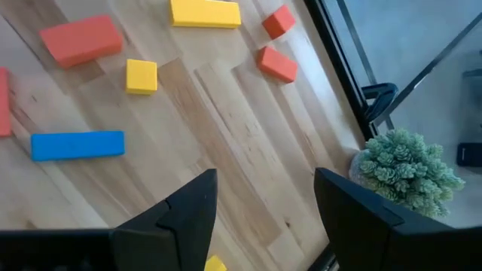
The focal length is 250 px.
Question: Would a sideways shift to the camera's right take the gripper toward or away from the yellow cube at column 141, row 76?
A. away from
B. toward
Answer: A.

Question: With the picture turned half a revolution, where would the gripper lie relative to the blue block at column 93, row 144, right or left?
A. left
B. right
Answer: A.

Question: Which edge of the photo, right or left, is the blue block at column 93, row 144 nearer to?
A. right
B. left
Answer: B.

